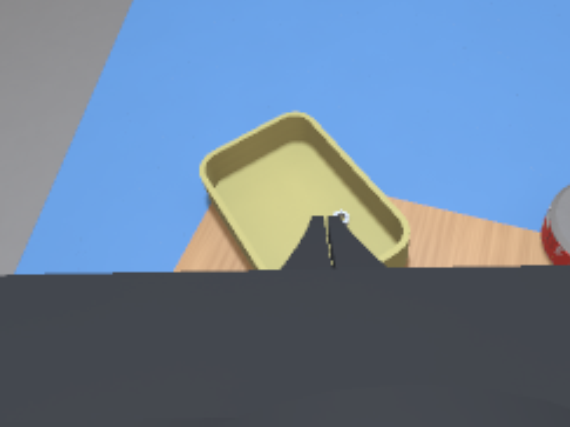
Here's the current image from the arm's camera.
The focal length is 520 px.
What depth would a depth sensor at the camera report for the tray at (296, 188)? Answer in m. 0.481 m
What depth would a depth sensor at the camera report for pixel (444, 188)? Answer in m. 0.464 m
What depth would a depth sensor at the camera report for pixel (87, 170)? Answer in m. 0.533 m
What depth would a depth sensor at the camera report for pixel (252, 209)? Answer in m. 0.475 m
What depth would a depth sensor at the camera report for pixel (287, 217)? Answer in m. 0.466 m
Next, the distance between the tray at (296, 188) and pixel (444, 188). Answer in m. 0.133 m
